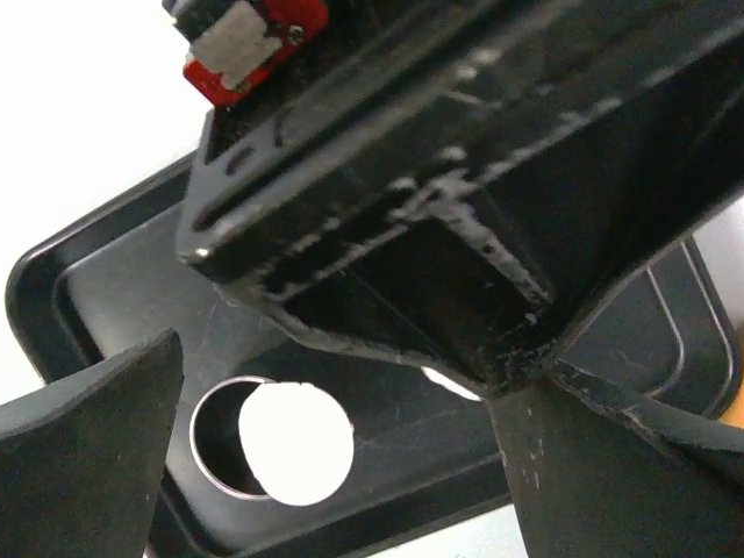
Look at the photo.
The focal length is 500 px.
* **the black tray near column 104, row 290 left/right of gripper:** left
* **forward distance from fingertips along the approach axis to the black tray near column 104, row 290:** 11 cm
